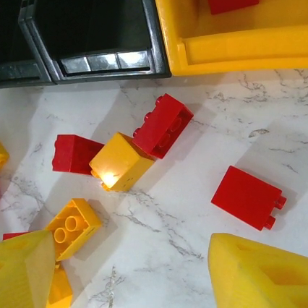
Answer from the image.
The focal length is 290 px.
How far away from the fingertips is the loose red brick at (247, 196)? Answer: The distance from the fingertips to the loose red brick at (247, 196) is 13.5cm.
